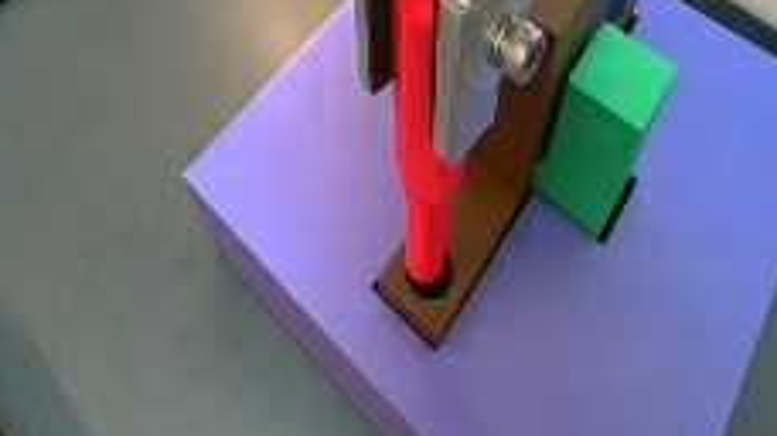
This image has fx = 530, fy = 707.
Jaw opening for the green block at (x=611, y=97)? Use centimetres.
3.0 cm
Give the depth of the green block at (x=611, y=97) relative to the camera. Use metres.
0.192 m
